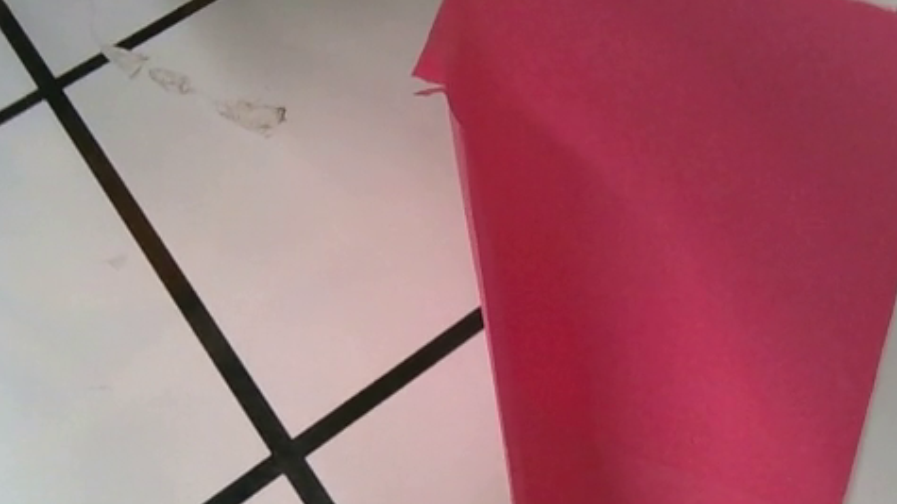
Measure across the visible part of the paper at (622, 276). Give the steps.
Physical span ≈ 7.1 cm
Endpoints: (473, 239), (883, 341)
Apparent span = √((883 − 473)² + (341 − 239)²) = 422 px
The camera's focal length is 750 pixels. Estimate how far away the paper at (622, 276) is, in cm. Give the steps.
Depth = focal length × physical span ÷ apparent span = 750 × 7.1 ÷ 422 = 12.6 cm
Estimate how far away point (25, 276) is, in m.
0.14
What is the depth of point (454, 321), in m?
0.13
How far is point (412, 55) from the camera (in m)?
0.15
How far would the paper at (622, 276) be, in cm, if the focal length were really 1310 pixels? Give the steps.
Depth = focal length × physical span ÷ apparent span = 1310 × 7.1 ÷ 422 = 22.0 cm
